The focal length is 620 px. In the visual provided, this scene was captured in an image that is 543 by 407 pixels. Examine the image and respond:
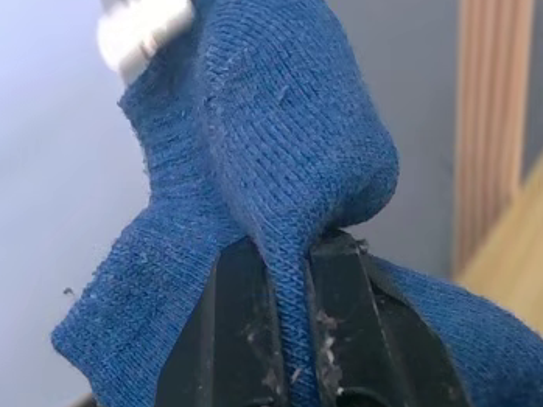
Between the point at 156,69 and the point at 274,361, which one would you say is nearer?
the point at 274,361

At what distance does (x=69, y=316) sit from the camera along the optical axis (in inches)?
4.52

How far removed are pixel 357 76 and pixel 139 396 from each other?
6.8cm

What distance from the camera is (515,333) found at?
0.10 m

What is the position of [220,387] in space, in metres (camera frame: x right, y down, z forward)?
(-0.006, 0.020, 0.068)

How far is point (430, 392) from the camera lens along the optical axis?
0.224 ft

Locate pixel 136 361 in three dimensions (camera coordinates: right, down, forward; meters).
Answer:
(-0.024, 0.028, 0.107)

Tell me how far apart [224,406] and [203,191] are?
5.3 centimetres

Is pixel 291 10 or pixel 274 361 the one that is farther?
pixel 291 10

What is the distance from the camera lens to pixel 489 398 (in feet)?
0.32

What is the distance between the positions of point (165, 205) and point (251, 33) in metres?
0.04

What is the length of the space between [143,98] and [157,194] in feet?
0.09

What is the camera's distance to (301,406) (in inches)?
3.08

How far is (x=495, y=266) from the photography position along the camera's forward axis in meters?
0.36

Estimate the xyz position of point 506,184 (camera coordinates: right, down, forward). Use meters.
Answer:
(0.161, -0.013, 0.433)

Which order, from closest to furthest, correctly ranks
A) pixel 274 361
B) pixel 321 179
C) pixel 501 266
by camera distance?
pixel 274 361
pixel 321 179
pixel 501 266

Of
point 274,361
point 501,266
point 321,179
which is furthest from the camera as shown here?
point 501,266

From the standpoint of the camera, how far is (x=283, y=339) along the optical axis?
84mm

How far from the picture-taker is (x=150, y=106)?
0.13 meters

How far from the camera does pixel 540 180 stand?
0.44 m

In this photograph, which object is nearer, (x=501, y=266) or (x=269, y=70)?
(x=269, y=70)

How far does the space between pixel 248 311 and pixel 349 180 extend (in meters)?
0.03

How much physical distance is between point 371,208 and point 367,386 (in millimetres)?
43
